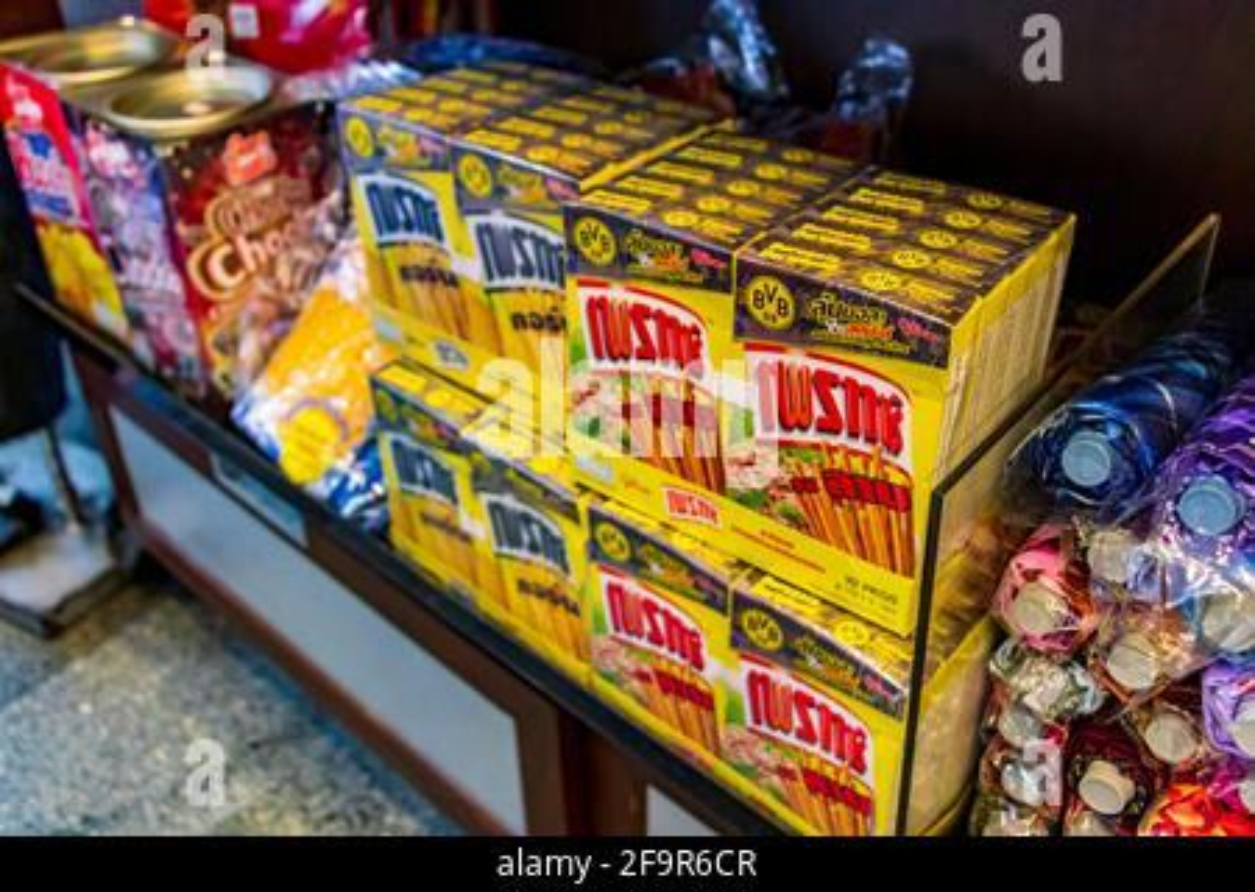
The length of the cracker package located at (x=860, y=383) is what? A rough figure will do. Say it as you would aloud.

two hundred seven millimetres

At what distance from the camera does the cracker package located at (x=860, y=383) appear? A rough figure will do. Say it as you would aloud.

eight hundred fifty-one millimetres

